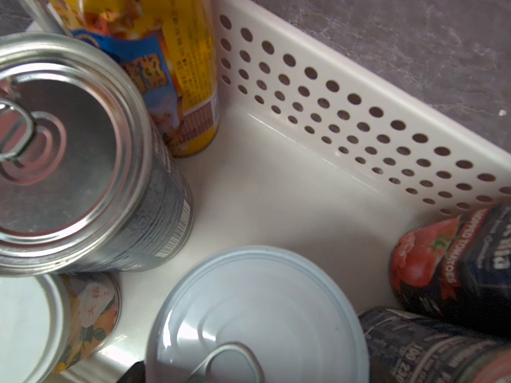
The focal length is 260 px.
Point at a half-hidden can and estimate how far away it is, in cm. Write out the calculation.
Location: (42, 182)
Edges: (38, 32), (47, 272)
Size in pixels = sqrt((47 - 38)^2 + (272 - 32)^2) = 240 px
Real size: about 8.5 cm
Depth = focal length * real size / size in pixels = 260 * 8.5 / 240 = 9.2 cm
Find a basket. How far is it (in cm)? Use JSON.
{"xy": [333, 163], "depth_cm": 21.7}
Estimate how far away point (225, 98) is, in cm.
21.9
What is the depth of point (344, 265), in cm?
20.7
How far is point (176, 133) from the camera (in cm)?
17.7
